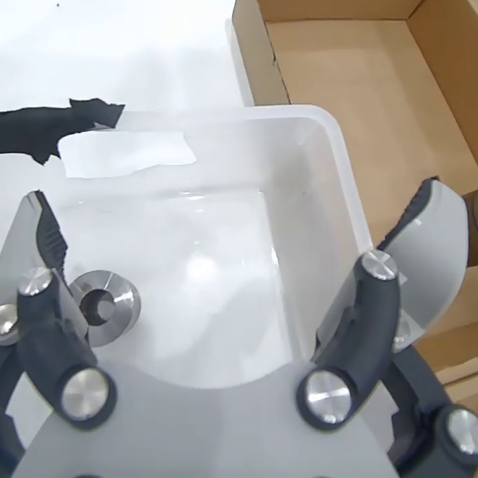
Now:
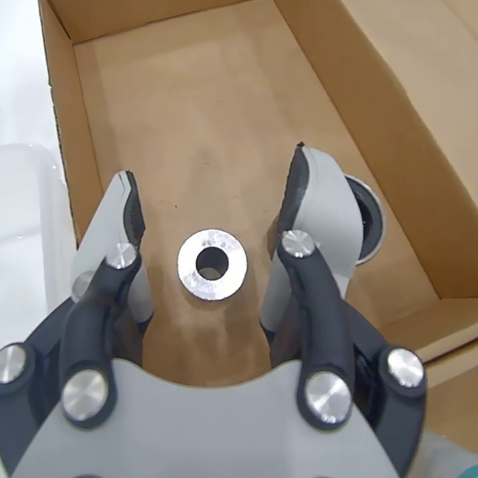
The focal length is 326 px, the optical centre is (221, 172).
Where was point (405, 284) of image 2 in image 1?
out of view
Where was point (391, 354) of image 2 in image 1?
on the gripper
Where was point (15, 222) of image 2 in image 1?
[211, 176]
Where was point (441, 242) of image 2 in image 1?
out of view
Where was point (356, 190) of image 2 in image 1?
out of view
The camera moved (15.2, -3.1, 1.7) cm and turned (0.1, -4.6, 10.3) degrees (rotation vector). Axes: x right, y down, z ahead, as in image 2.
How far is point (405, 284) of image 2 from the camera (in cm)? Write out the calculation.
Same point in image 1: out of view, so can't triangulate
Depth ~ 21.8 cm
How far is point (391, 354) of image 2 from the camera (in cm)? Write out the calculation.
Same point in image 1: it moves with the camera, so can't triangulate
Depth ~ 7.0 cm
